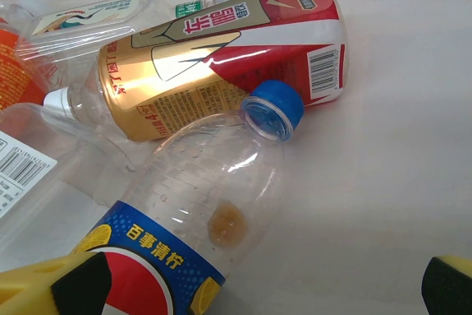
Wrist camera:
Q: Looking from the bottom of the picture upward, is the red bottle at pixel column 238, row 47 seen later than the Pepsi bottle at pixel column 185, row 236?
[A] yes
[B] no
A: [A]
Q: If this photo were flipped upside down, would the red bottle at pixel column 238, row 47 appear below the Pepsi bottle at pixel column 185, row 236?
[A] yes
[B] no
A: [A]
